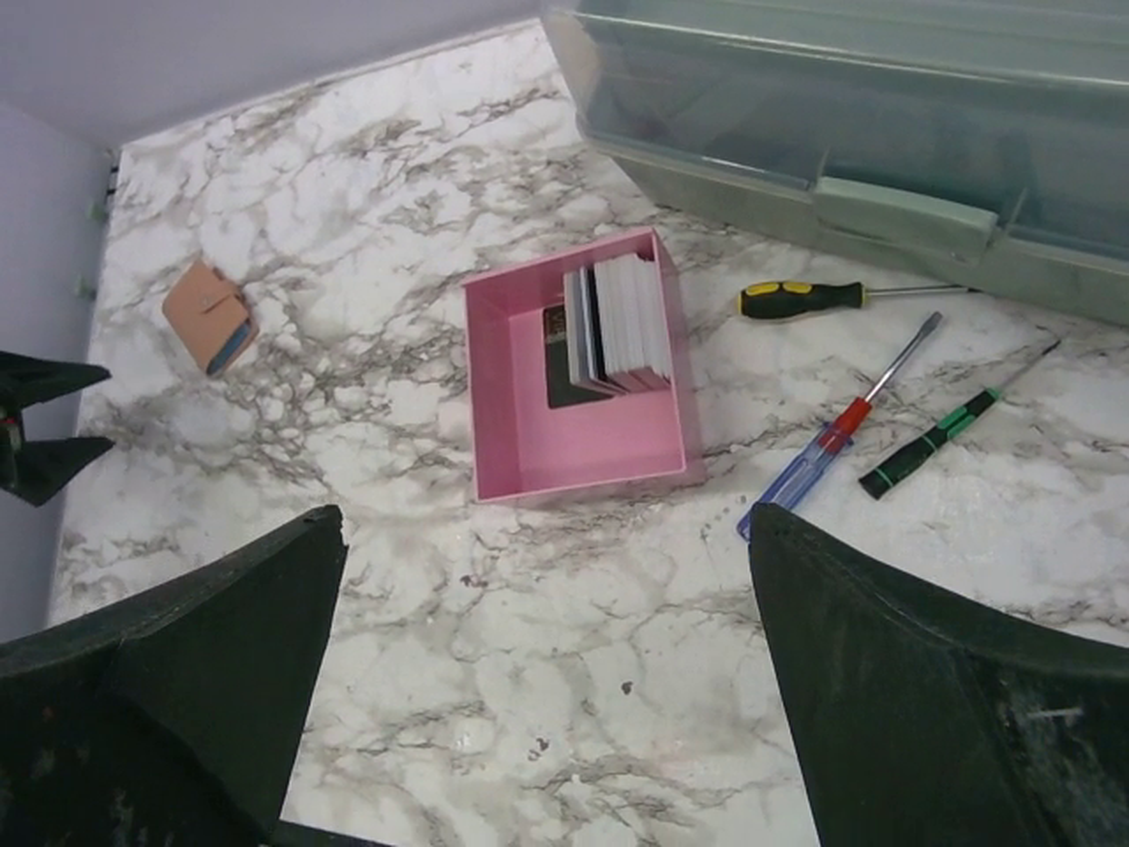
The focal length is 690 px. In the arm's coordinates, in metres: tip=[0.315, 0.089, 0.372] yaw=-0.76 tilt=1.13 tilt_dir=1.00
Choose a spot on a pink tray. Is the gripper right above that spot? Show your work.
Pink tray: pixel (574, 463)
Going straight down, the gripper lands at: (764, 563)
Offset right in the image ≈ -0.137 m
Offset up in the image ≈ 0.080 m
Image right, in the arm's axes = (cos(yaw), sin(yaw)) = (cos(-0.76), sin(-0.76)) = (0.725, -0.689)
Image up, in the arm's axes = (-sin(yaw), cos(yaw)) = (0.689, 0.725)
Move = offset right × image right + offset up × image up = -0.137 × (0.725, -0.689) + 0.080 × (0.689, 0.725) = (-0.044, 0.152) m
New position = tip + move = (0.315, 0.089) + (-0.044, 0.152) = (0.271, 0.241) m
Length of the move = √((-0.044)² + 0.152²) = 0.158 m
Lined up (within 0.02 m)? 0.158 ≥ 0.02, so no
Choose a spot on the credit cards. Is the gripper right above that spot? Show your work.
Credit cards: pixel (620, 322)
Going straight down, the gripper lands at: (764, 563)
Offset right in the image ≈ -0.078 m
Offset up in the image ≈ 0.165 m
Image right, in the arm's axes = (cos(yaw), sin(yaw)) = (cos(-0.76), sin(-0.76)) = (0.725, -0.689)
Image up, in the arm's axes = (-sin(yaw), cos(yaw)) = (0.689, 0.725)
Move = offset right × image right + offset up × image up = -0.078 × (0.725, -0.689) + 0.165 × (0.689, 0.725) = (0.057, 0.173) m
New position = tip + move = (0.315, 0.089) + (0.057, 0.173) = (0.372, 0.262) m
Length of the move = √(0.057² + 0.173²) = 0.182 m
Lined up (within 0.02 m)? 0.182 ≥ 0.02, so no
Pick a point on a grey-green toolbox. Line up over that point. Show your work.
Grey-green toolbox: pixel (849, 124)
Going straight down, the gripper lands at: (764, 563)
Offset right in the image ≈ 0.077 m
Offset up in the image ≈ 0.200 m
Image right, in the arm's axes = (cos(yaw), sin(yaw)) = (cos(-0.76), sin(-0.76)) = (0.725, -0.689)
Image up, in the arm's axes = (-sin(yaw), cos(yaw)) = (0.689, 0.725)
Move = offset right × image right + offset up × image up = 0.077 × (0.725, -0.689) + 0.200 × (0.689, 0.725) = (0.194, 0.092) m
New position = tip + move = (0.315, 0.089) + (0.194, 0.092) = (0.509, 0.181) m
Length of the move = √(0.194² + 0.092²) = 0.215 m
Lined up already (within 0.02 m)? 0.215 ≥ 0.02, so no
